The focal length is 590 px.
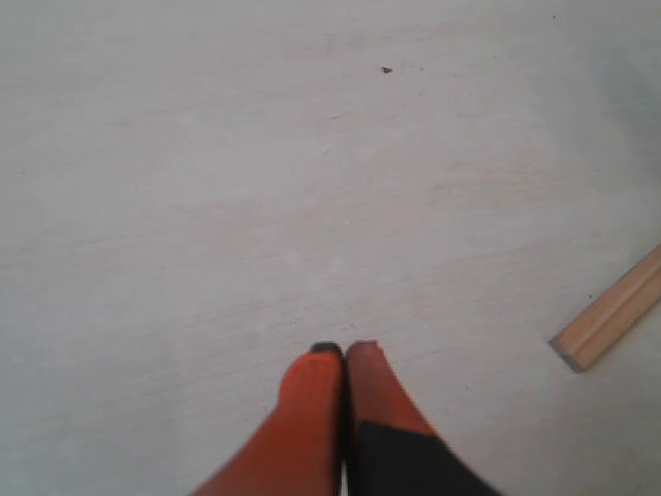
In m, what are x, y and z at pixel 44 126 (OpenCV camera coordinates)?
(-0.143, -0.061, 0.297)

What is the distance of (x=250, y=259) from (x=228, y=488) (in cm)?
20.8

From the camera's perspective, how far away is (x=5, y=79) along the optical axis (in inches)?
12.16

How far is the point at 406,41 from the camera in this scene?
1.184 ft

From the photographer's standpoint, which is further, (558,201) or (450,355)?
(558,201)

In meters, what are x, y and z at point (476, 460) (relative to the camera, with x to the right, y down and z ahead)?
(0.059, 0.086, 0.243)

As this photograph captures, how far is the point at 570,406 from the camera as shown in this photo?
258mm

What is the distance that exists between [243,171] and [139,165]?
0.166 ft

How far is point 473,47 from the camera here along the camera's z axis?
36.6 centimetres

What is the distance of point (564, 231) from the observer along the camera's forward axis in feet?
1.00

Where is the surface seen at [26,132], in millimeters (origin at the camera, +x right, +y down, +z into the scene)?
(-150, -58, 295)

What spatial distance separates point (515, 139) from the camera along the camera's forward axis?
1.087 feet

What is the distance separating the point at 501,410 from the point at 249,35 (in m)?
0.25

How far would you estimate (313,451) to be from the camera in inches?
3.09

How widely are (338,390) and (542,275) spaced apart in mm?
219

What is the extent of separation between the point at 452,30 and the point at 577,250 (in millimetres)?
165

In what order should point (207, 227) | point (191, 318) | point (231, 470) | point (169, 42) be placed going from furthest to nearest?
point (169, 42), point (207, 227), point (191, 318), point (231, 470)

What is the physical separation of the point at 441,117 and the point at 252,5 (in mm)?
137

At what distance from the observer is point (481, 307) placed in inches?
10.90

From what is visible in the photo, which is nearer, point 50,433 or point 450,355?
point 50,433

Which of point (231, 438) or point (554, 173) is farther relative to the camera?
point (554, 173)

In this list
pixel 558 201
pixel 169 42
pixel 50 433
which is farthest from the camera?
pixel 169 42

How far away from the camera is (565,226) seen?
0.31 metres
